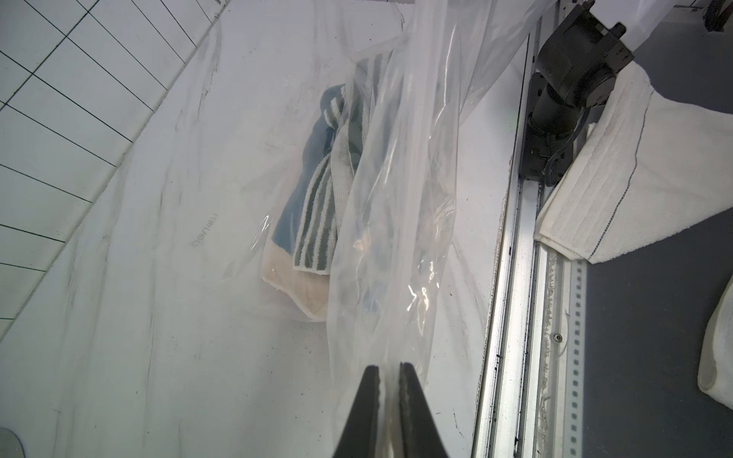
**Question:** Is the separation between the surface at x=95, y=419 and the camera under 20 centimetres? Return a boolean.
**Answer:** false

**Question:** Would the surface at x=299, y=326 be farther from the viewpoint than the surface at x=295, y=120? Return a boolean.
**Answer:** false

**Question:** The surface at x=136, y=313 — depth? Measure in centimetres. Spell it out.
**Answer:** thirty-seven centimetres

